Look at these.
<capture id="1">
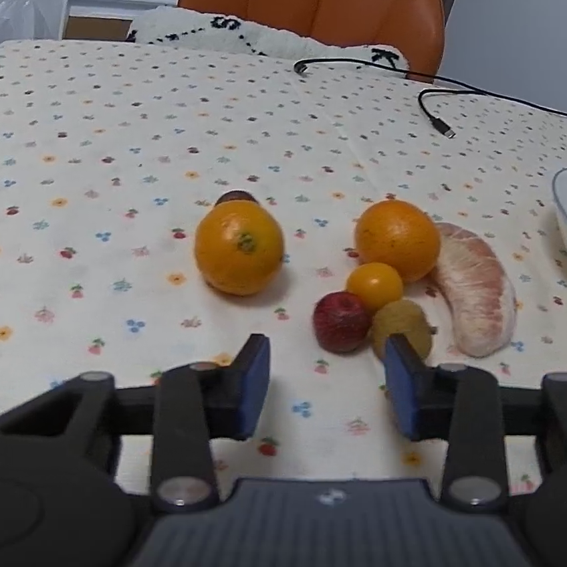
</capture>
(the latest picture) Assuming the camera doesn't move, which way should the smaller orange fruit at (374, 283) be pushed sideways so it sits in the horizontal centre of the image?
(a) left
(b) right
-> a
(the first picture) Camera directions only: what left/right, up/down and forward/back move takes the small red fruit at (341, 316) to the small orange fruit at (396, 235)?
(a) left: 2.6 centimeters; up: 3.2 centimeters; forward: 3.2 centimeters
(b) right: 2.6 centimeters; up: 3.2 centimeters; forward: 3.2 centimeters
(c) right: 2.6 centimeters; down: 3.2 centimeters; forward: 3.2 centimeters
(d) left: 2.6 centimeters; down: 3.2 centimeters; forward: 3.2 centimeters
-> b
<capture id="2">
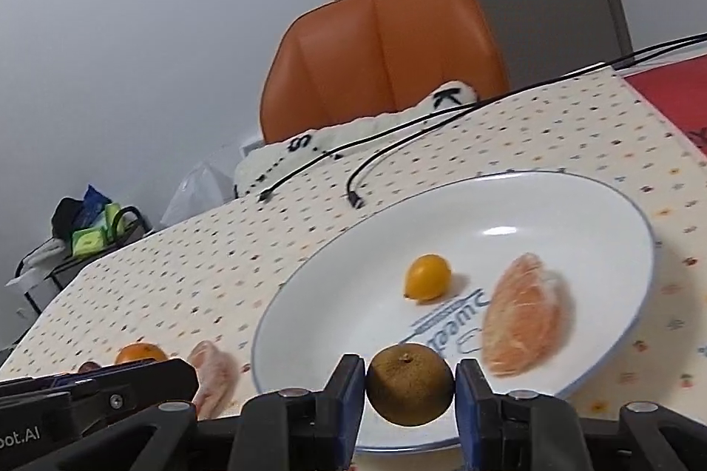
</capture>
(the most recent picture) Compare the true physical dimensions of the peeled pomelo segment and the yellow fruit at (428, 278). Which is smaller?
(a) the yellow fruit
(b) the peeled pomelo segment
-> a
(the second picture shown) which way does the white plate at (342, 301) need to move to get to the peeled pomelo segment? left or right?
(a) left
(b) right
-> b
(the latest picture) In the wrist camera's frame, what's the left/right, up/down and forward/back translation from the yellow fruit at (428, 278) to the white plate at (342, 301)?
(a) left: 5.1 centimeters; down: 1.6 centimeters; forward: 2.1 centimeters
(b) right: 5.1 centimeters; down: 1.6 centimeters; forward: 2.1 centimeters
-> a
